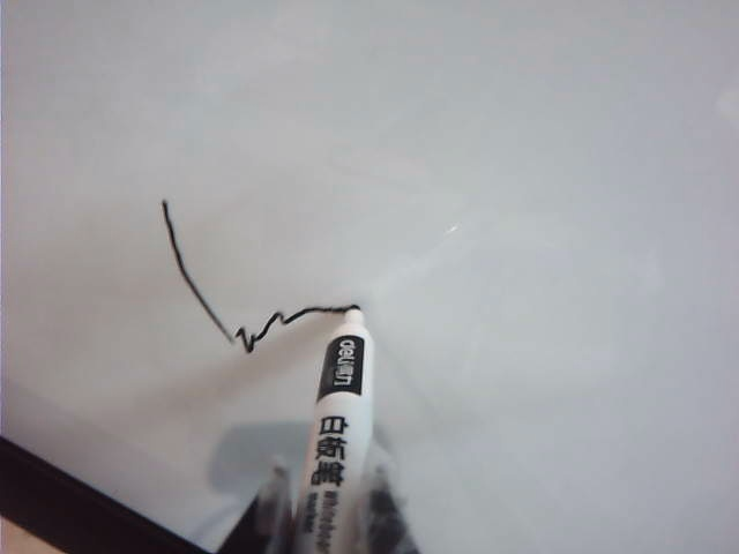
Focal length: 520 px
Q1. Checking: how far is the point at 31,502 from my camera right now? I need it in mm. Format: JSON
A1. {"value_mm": 301}

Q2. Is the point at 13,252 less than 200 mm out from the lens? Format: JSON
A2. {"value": false}

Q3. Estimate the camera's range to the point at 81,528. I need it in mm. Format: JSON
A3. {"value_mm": 303}

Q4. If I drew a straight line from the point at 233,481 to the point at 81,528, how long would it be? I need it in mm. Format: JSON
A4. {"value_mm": 110}

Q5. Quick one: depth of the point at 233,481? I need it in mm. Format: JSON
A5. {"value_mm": 270}

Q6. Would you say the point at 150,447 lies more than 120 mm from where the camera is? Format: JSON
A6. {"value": true}

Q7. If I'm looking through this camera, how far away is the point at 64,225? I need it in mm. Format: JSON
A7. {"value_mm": 269}

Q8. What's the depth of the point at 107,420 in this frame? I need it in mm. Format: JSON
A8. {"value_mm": 284}

